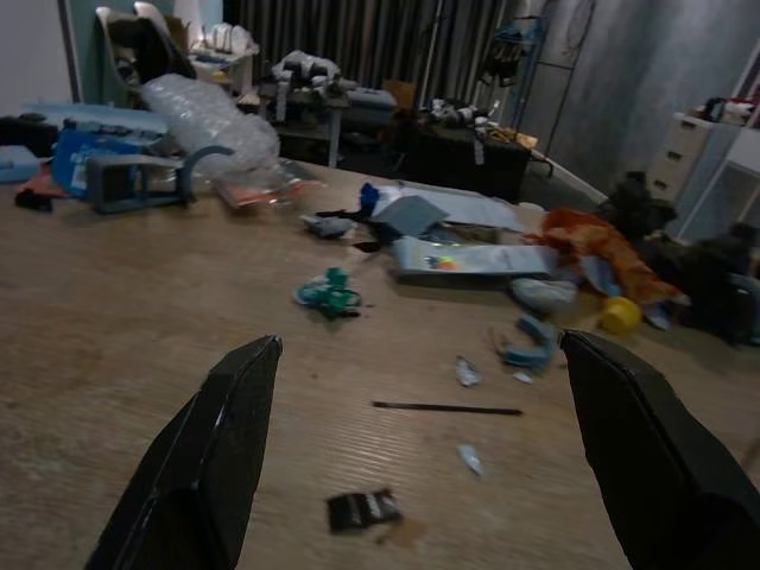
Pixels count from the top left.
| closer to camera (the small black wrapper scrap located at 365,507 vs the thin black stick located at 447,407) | the small black wrapper scrap |
